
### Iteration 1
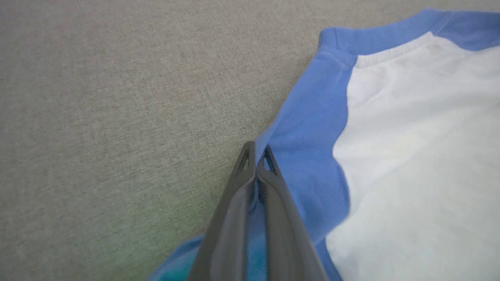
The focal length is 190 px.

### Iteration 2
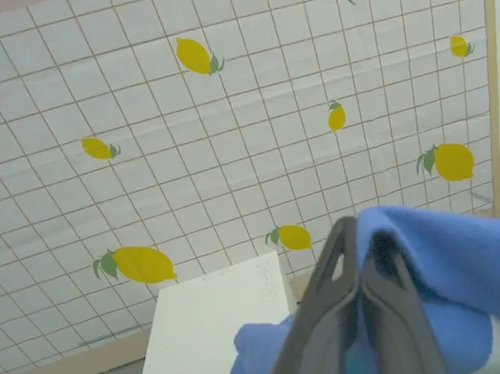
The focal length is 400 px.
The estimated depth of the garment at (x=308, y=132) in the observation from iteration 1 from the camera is 12.1cm.
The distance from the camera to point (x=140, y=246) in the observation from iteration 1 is 9.3cm.
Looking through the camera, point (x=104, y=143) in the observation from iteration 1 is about 10.8cm away.
